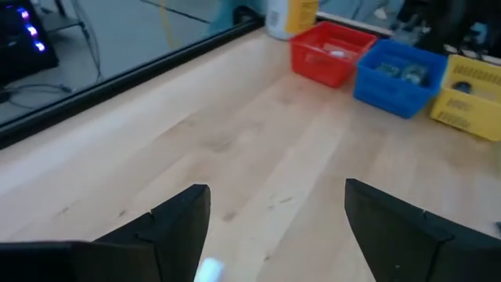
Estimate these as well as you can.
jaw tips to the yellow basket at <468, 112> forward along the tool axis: 24.6 cm.
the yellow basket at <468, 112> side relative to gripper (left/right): Right.
